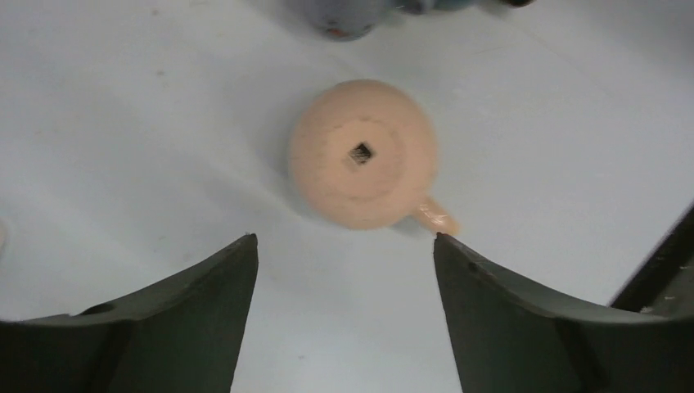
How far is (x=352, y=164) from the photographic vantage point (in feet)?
0.670

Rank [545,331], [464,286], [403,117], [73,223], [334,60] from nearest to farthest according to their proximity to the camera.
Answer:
1. [545,331]
2. [464,286]
3. [403,117]
4. [334,60]
5. [73,223]

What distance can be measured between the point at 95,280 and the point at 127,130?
0.457ft

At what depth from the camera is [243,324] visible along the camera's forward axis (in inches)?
4.98

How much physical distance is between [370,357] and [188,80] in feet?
0.936

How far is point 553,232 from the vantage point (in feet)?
0.971

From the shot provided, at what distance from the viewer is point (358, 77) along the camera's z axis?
28.3cm

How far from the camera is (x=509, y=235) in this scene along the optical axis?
297 mm

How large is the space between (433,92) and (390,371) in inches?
9.69

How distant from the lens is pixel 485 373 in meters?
0.093

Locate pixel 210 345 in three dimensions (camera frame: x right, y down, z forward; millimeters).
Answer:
(-38, 41, 97)

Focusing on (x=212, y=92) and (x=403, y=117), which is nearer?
(x=403, y=117)

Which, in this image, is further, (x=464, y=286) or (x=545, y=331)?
(x=464, y=286)

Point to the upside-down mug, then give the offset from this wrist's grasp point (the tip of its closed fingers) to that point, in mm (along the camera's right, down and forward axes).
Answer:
(362, 152), offset (9, -44, 54)

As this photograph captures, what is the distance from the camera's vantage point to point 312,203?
22.3cm

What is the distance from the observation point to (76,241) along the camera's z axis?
1.019 feet

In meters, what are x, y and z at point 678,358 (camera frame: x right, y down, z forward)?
(0.040, 0.020, 0.043)
